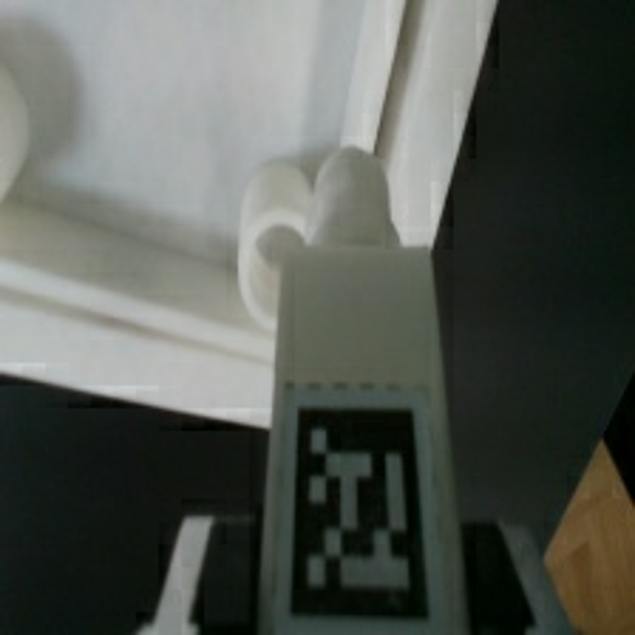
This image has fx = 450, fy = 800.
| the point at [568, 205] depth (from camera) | 20.8 centimetres |
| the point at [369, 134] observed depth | 16.9 centimetres |
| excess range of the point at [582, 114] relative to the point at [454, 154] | 3.0 centimetres |
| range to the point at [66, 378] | 18.2 centimetres |
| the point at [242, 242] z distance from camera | 17.9 centimetres |
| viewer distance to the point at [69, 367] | 18.0 centimetres |
